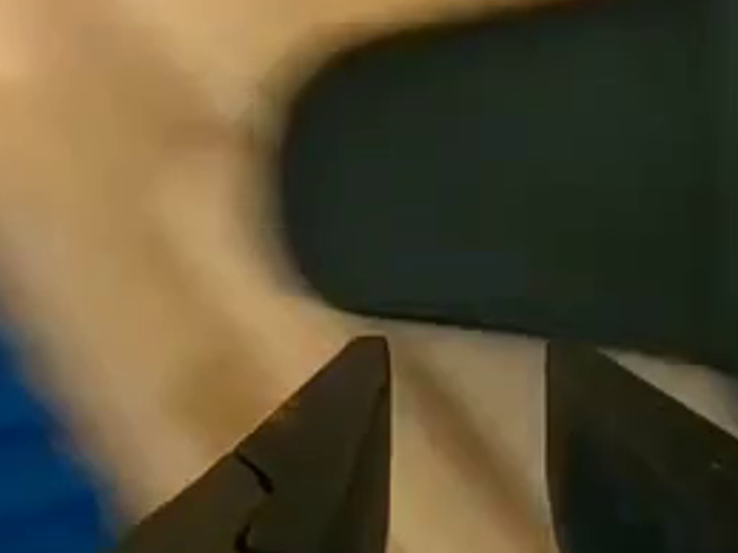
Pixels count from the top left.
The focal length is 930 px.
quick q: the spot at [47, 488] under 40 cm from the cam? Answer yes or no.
Yes

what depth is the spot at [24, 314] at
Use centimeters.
About 37.3 cm

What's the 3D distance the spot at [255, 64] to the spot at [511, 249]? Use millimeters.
About 116 mm

